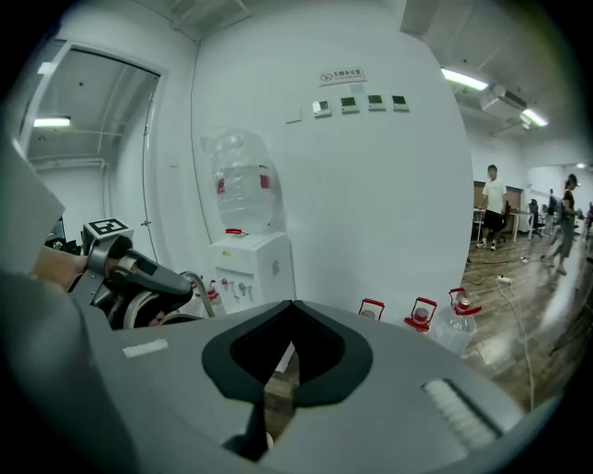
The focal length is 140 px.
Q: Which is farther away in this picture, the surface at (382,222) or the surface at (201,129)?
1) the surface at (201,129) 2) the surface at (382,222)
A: 1)
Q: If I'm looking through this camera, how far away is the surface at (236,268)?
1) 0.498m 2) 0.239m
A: 1)
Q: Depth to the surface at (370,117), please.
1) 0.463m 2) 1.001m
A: 1)
